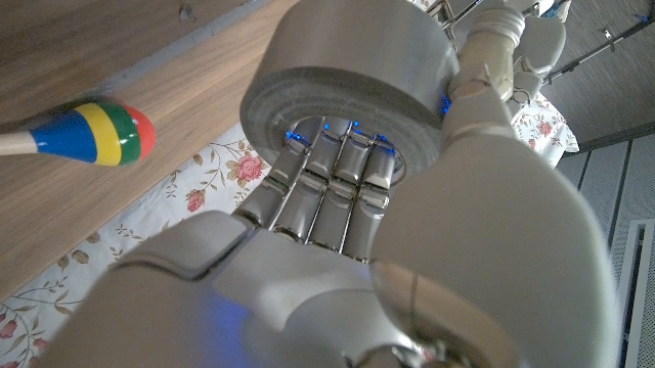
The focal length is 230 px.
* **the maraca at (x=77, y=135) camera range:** 196 mm
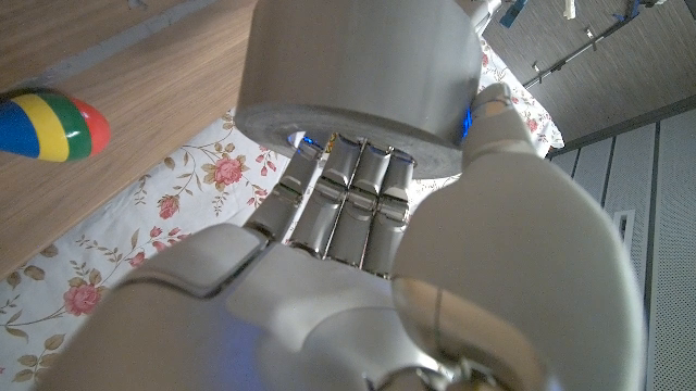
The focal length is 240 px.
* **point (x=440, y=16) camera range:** 88 mm
